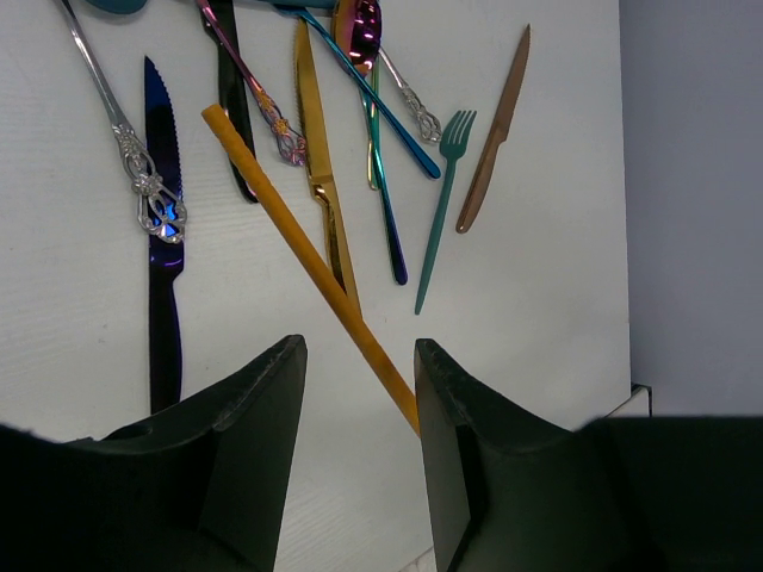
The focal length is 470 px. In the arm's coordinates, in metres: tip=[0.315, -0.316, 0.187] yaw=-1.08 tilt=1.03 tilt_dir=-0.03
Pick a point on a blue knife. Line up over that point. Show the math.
Blue knife: at (161, 274)
Going straight down, the gripper lands at: (359, 346)
Gap right in the picture ≈ -0.018 m
Gap up in the picture ≈ 0.021 m
Picture right, in the arm's axes = (cos(yaw), sin(yaw)) = (cos(-1.08), sin(-1.08)) = (0.471, -0.882)
Picture up, in the arm's axes = (-sin(yaw), cos(yaw)) = (0.882, 0.471)
Move = gap right × picture right + gap up × picture up = -0.018 × (0.471, -0.882) + 0.021 × (0.882, 0.471) = (0.010, 0.026) m
New position = tip + move = (0.315, -0.316) + (0.010, 0.026) = (0.325, -0.290) m
Length of the move = √(0.010² + 0.026²) = 0.028 m
Lined up before moving (within 0.02 m)? 0.028 ≥ 0.02, so no
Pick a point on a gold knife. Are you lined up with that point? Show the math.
Gold knife: at (320, 179)
Going straight down, the gripper lands at: (359, 346)
Gap right in the picture ≈ 0.082 m, ignoring height (the point only appears left of the landing spot because of the viewpoint)
Gap up in the picture ≈ 0.085 m
Picture right, in the arm's axes = (cos(yaw), sin(yaw)) = (cos(-1.08), sin(-1.08)) = (0.471, -0.882)
Picture up, in the arm's axes = (-sin(yaw), cos(yaw)) = (0.882, 0.471)
Move = gap right × picture right + gap up × picture up = 0.082 × (0.471, -0.882) + 0.085 × (0.882, 0.471) = (0.114, -0.032) m
New position = tip + move = (0.315, -0.316) + (0.114, -0.032) = (0.429, -0.348) m
Length of the move = √(0.114² + (-0.032)²) = 0.118 m
Lined up (within 0.02 m)? 0.118 ≥ 0.02, so no
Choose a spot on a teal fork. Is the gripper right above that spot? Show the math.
Teal fork: at (439, 215)
Going straight down, the gripper lands at: (359, 346)
Gap right in the picture ≈ 0.195 m
Gap up in the picture ≈ 0.069 m
Picture right, in the arm's axes = (cos(yaw), sin(yaw)) = (cos(-1.08), sin(-1.08)) = (0.471, -0.882)
Picture up, in the arm's axes = (-sin(yaw), cos(yaw)) = (0.882, 0.471)
Move = gap right × picture right + gap up × picture up = 0.195 × (0.471, -0.882) + 0.069 × (0.882, 0.471) = (0.153, -0.139) m
New position = tip + move = (0.315, -0.316) + (0.153, -0.139) = (0.468, -0.455) m
Length of the move = √(0.153² + (-0.139)²) = 0.207 m
Lined up (within 0.02 m)? 0.207 ≥ 0.02, so no
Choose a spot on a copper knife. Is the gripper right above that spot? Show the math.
Copper knife: at (495, 137)
Going straight down, the gripper lands at: (359, 346)
Gap right in the picture ≈ 0.261 m
Gap up in the picture ≈ 0.144 m
Picture right, in the arm's axes = (cos(yaw), sin(yaw)) = (cos(-1.08), sin(-1.08)) = (0.471, -0.882)
Picture up, in the arm's axes = (-sin(yaw), cos(yaw)) = (0.882, 0.471)
Move = gap right × picture right + gap up × picture up = 0.261 × (0.471, -0.882) + 0.144 × (0.882, 0.471) = (0.250, -0.162) m
New position = tip + move = (0.315, -0.316) + (0.250, -0.162) = (0.565, -0.478) m
Length of the move = √(0.250² + (-0.162)²) = 0.298 m
Lined up (within 0.02 m)? 0.298 ≥ 0.02, so no
